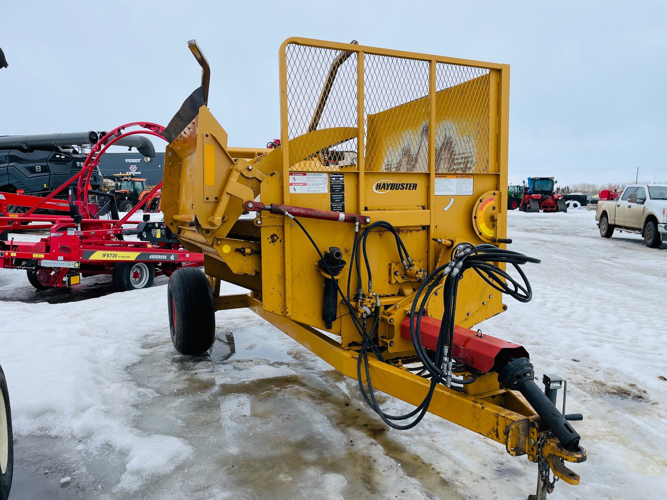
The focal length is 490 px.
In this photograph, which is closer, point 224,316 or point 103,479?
point 103,479

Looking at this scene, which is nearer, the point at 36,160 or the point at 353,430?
the point at 353,430

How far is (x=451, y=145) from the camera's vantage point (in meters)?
3.74

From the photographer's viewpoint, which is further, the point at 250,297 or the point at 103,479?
the point at 250,297

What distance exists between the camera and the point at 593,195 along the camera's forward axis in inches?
1738

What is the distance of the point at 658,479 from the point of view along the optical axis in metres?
2.92

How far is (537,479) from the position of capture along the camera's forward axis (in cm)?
278

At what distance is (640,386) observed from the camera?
14.0 ft

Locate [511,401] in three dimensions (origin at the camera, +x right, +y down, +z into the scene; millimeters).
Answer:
(1041, 888, 2873)

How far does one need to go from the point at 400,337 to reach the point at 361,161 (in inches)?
49.6

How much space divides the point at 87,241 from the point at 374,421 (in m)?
6.13

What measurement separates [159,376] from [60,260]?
12.5 feet

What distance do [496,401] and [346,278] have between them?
1269 mm

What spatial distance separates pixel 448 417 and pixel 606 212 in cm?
1596

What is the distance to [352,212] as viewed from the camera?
3.43m

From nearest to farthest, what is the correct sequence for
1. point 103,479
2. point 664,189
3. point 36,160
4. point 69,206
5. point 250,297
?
point 103,479, point 250,297, point 69,206, point 664,189, point 36,160

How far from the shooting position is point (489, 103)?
12.3ft

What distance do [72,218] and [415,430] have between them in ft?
21.8

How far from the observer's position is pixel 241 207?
325 centimetres

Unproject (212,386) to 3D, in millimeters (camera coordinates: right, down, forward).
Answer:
(-1069, 1207, 4344)

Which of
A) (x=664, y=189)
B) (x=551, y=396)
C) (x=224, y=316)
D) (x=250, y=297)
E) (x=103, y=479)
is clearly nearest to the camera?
(x=551, y=396)

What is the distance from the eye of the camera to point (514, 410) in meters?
2.85

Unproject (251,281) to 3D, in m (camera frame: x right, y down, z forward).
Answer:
(-0.81, 0.32, 4.86)
